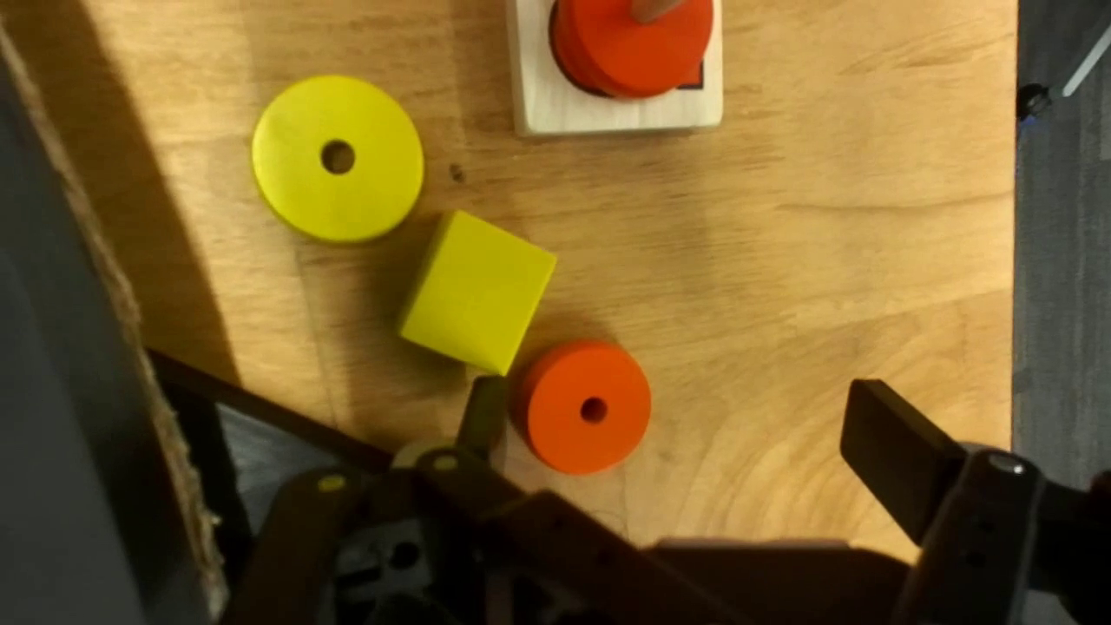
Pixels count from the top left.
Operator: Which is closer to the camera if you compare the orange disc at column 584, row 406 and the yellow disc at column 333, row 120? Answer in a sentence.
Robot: Of the orange disc at column 584, row 406 and the yellow disc at column 333, row 120, the camera is closer to the yellow disc.
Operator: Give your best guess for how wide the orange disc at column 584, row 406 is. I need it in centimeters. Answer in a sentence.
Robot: The breadth of the orange disc at column 584, row 406 is about 3.5 cm.
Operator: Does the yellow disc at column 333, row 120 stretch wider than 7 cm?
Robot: no
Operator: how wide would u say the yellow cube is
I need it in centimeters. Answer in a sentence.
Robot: The estimated width of the yellow cube is 2.8 cm.
